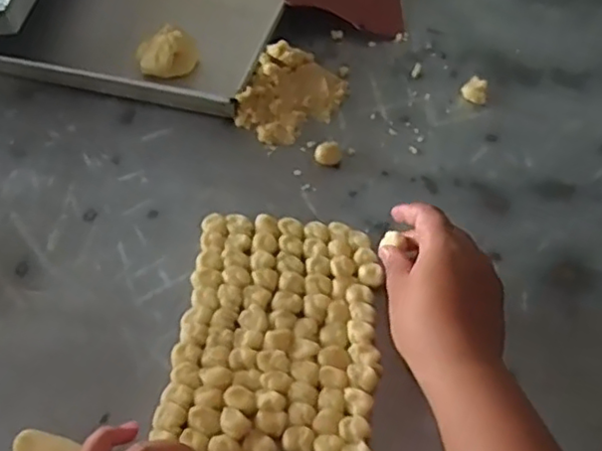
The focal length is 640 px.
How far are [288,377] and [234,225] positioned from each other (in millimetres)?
142

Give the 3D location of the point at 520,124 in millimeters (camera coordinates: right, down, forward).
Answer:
(209, -96, 620)

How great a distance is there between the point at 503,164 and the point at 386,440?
0.933ft

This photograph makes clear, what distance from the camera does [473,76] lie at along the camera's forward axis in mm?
648

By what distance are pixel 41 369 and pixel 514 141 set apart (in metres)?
0.456

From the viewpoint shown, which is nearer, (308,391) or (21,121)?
(308,391)

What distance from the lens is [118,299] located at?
50.6 cm

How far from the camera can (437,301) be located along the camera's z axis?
0.419 meters

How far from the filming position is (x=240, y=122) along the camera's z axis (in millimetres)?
616

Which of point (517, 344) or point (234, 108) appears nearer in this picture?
point (517, 344)

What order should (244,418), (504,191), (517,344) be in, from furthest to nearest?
(504,191) > (517,344) > (244,418)

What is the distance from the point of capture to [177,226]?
21.59 inches

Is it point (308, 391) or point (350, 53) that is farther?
point (350, 53)

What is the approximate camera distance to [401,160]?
1.959 ft

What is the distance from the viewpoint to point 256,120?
61.4 cm

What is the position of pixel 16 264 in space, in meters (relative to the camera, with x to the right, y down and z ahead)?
(-0.240, 0.033, 0.531)

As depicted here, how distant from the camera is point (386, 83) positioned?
2.169ft

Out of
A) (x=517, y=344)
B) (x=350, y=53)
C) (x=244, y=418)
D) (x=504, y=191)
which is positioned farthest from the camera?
(x=350, y=53)

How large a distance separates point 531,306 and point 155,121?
381 mm

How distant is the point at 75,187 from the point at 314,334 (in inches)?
10.43

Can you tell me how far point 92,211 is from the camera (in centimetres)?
56.4

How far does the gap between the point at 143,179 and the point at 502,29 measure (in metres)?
0.415

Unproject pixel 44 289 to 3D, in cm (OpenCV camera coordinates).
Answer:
(-20.9, 5.2, 51.4)
